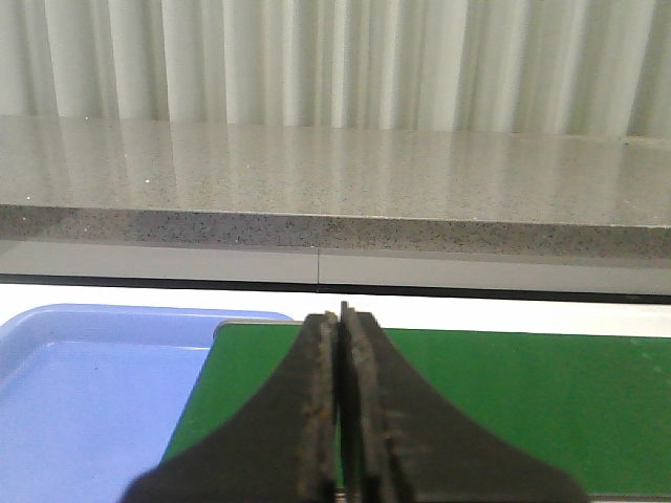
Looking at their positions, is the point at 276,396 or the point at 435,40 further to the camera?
the point at 435,40

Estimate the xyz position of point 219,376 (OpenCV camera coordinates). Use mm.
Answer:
(-76, 96, 335)

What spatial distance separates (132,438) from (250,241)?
25.3 cm

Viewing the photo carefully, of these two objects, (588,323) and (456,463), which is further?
(588,323)

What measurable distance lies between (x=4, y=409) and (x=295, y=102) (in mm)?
830

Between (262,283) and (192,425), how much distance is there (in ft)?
1.040

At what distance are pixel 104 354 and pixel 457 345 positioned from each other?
0.314 m

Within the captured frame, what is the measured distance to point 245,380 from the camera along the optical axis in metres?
0.332

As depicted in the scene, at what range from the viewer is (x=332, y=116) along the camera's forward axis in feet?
3.620

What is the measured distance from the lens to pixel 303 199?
623mm

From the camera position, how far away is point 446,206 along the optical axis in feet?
1.988

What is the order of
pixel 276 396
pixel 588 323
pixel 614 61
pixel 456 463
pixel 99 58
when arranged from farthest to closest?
1. pixel 99 58
2. pixel 614 61
3. pixel 588 323
4. pixel 276 396
5. pixel 456 463

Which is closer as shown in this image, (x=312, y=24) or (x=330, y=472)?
(x=330, y=472)

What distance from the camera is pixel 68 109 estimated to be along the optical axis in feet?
3.668

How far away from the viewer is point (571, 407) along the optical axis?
31.6 cm

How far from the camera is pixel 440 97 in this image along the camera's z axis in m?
1.059

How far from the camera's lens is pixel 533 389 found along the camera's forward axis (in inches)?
13.05

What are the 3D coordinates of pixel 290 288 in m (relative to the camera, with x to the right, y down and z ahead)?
(-0.054, 0.072, 0.611)

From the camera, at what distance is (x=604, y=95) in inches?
40.76

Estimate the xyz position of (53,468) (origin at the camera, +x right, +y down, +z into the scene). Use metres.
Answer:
(-0.190, 0.162, 0.348)

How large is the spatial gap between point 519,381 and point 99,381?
333 millimetres

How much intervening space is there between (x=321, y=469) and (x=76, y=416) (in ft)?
1.318

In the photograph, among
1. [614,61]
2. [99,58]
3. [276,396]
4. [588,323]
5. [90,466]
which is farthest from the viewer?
[99,58]
